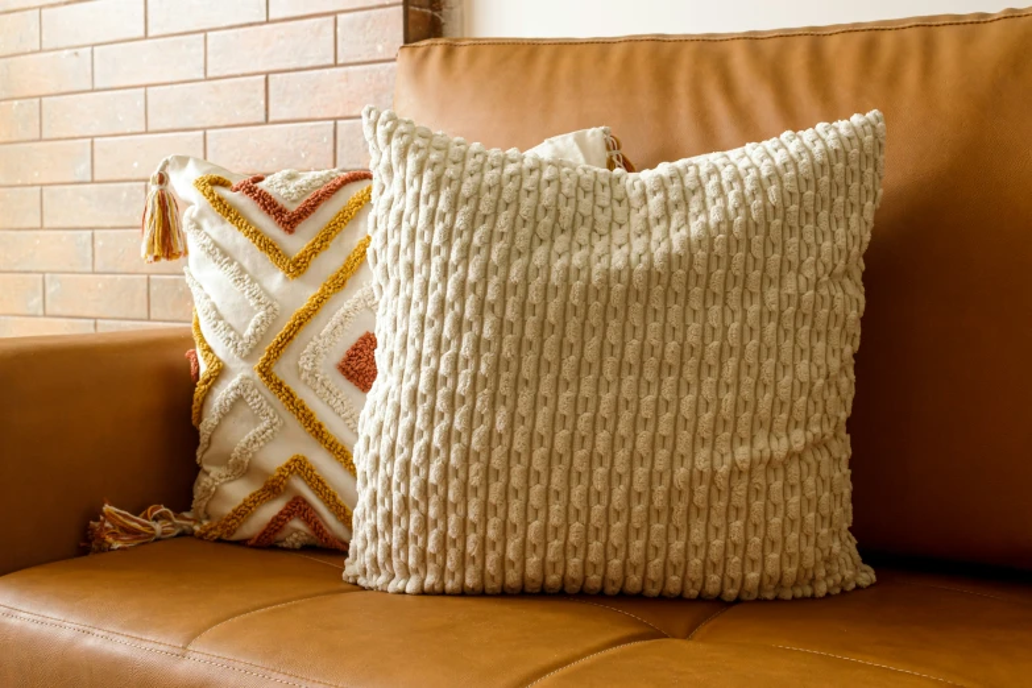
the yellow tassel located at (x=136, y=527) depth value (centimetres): 178.8
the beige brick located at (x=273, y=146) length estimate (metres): 0.176
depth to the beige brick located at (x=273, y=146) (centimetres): 243.6
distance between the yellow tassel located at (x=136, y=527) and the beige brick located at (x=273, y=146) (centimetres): 80.4
